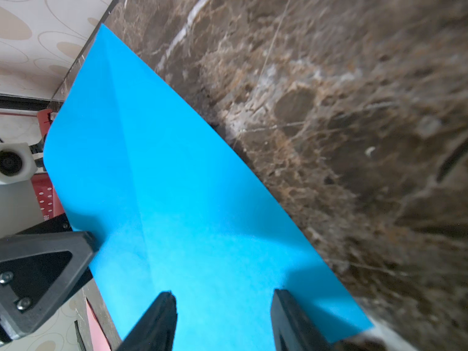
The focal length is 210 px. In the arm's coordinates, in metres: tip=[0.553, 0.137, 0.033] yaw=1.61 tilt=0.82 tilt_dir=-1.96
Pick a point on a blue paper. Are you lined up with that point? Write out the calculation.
Blue paper: at (195, 232)
Where the gripper would land if lowered vertically: (242, 289)
Offset right in the image ≈ -0.028 m
Offset up in the image ≈ 0.022 m
Image right, in the arm's axes = (cos(yaw), sin(yaw)) = (cos(1.61), sin(1.61)) = (-0.039, 0.999)
Image up, in the arm's axes = (-sin(yaw), cos(yaw)) = (-0.999, -0.039)
Move = offset right × image right + offset up × image up = -0.028 × (-0.039, 0.999) + 0.022 × (-0.999, -0.039) = (-0.021, -0.029) m
Target = tip + move = (0.553, 0.137) + (-0.021, -0.029) = (0.532, 0.108) m
Length of the move = √((-0.021)² + (-0.029)²) = 0.036 m
Lined up (within 0.02 m)? 0.036 ≥ 0.02, so no
